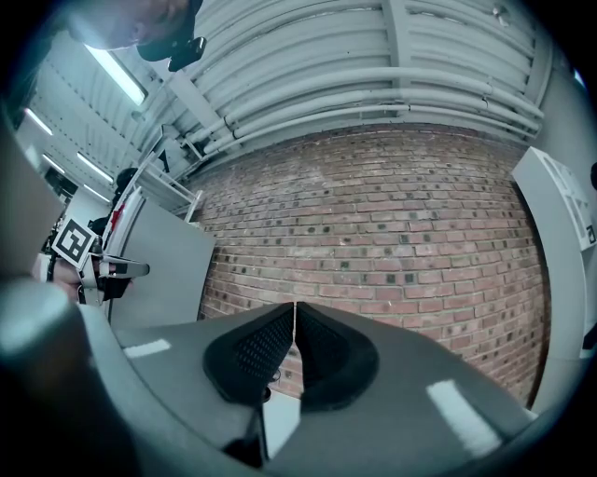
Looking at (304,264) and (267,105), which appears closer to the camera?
(304,264)

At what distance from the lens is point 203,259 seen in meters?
0.76

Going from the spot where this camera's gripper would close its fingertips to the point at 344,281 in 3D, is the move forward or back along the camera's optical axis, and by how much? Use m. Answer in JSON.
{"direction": "forward", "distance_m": 0.457}

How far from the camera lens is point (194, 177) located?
170.6 centimetres

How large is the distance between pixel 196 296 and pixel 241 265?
332mm

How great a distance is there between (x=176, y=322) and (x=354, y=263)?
0.95 m

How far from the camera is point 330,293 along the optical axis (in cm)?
56.3

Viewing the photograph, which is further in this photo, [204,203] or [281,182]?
[204,203]

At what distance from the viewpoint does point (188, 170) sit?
1535 millimetres

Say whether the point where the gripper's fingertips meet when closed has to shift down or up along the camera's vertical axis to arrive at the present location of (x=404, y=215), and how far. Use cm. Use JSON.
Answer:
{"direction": "up", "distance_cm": 13.8}

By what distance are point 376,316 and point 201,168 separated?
97.23 inches

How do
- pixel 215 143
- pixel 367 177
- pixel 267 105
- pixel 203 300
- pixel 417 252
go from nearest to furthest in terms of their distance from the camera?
1. pixel 417 252
2. pixel 367 177
3. pixel 203 300
4. pixel 267 105
5. pixel 215 143

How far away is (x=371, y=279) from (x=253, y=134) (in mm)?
1401

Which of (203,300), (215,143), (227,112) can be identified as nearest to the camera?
(203,300)

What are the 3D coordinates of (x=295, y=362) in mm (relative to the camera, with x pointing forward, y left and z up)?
(482, 2, -559)

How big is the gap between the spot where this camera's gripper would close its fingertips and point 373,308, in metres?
0.55

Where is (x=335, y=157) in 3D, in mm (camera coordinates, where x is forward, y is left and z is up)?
(866, -268, 511)

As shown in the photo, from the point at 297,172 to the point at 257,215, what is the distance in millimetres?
399

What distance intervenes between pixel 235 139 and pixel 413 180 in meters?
1.47

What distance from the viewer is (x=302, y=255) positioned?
0.68 metres

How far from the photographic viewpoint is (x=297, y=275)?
648 millimetres

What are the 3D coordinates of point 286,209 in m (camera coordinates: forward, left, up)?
(0.828, 0.052, 0.146)

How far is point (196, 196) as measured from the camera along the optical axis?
3.846ft

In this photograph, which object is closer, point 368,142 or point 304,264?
point 304,264

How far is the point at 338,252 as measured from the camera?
62.3 centimetres

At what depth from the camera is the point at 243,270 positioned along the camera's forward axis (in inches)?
30.03

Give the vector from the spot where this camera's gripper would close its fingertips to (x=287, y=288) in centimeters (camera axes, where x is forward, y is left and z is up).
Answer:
(53.1, 3.0, -20.5)
